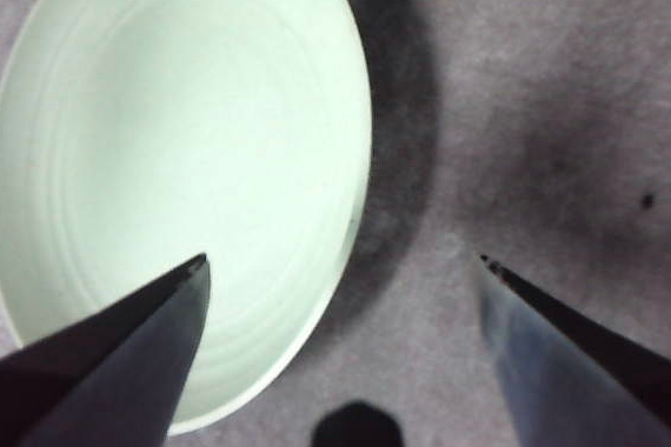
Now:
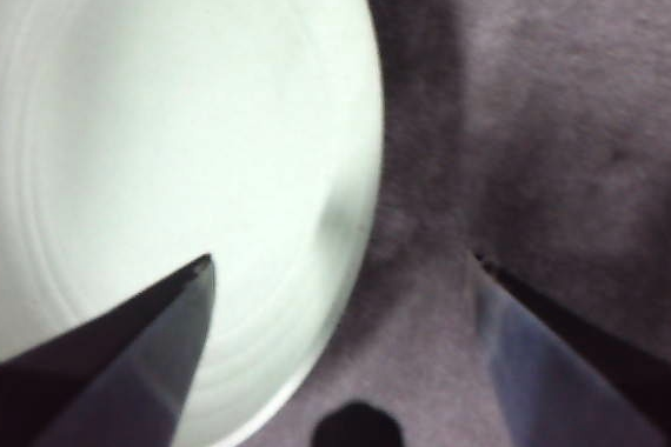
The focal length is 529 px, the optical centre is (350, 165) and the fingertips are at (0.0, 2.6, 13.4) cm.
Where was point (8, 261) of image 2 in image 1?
[37, 258]
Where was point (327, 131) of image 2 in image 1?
[325, 144]
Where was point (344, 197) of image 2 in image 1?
[339, 200]
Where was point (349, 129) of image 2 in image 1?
[343, 143]
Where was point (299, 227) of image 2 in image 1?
[299, 226]
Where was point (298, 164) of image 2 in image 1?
[300, 172]
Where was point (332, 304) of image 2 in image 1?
[326, 289]
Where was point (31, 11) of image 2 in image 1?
[70, 41]
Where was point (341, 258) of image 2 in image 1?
[335, 250]
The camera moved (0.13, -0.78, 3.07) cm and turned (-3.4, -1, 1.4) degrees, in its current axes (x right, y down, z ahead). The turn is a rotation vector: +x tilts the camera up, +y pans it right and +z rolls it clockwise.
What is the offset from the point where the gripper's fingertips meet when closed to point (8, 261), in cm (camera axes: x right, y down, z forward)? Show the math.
In image 1: (37, 258)
Lens distortion: small
Without the rotation = (37, 258) rotated by (3.4, 1, -1.4) degrees = (54, 233)
Shift in x = 54 - 8 = 46 px
Pixels from centre = 54 - 350 = -296 px
Depth = (focal length * move right - pixels from centre * move ahead) / shift = (529 * 0.13 - (-296) * 3.07) / 46 = (68.77 - (-908.72)) / 46 = 977.49 / 46 = 21.2 cm
Right of the camera = (x - centre x) * depth / focal length = (8 - 350) * 21.2 / 529 = -13.7 cm
Down from the camera = (y - centre y) * depth / focal length = (261 - 165) * 21.2 / 529 = 3.8 cm
Offset = (right, down, depth) - fingertips = (-13.7, 3.8, 21.2) - (0.0, 2.6, 13.4) = (-13.7, 1.2, 7.8) cm
Between the fingers? no
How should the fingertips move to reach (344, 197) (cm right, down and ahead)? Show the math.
In image 1: (339, 200)
Lens distortion: small
Without the rotation = (339, 200) rotated by (3.4, 1, -1.4) degrees = (349, 169)
Shift in y = 169 - 197 = -28 px
Pixels from centre = 169 - 165 = 4 px
Depth = (focal length * move down - pixels from centre * move ahead) / shift = (529 * (-0.78) - 4 * 3.07) / (-28) = (-412.62 - 12.28) / (-28) = -424.9 / (-28) = 15.2 cm
Right of the camera = (x - centre x) * depth / focal length = (344 - 350) * 15.2 / 529 = -0.2 cm
Down from the camera = (y - centre y) * depth / focal length = (197 - 165) * 15.2 / 529 = 0.9 cm
Offset = (right, down, depth) - fingertips = (-0.2, 0.9, 15.2) - (0.0, 2.6, 13.4) = (-0.2, -1.7, 1.8) cm
Between the fingers? no
